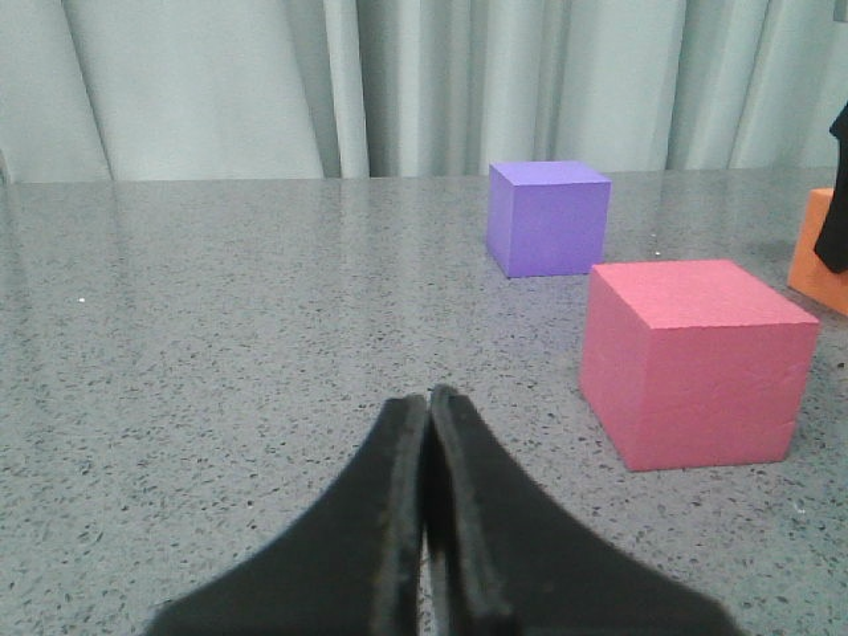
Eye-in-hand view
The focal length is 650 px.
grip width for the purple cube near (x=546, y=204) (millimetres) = 78
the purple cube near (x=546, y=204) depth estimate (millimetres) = 390
